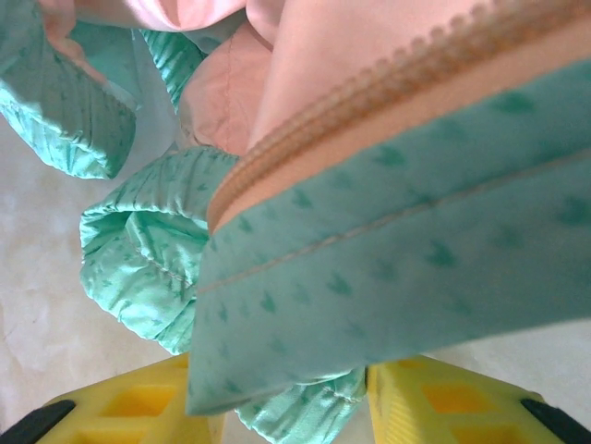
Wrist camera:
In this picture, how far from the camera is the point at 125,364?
about 125 mm
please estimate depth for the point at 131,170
about 144 mm
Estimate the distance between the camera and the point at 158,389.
about 70 mm
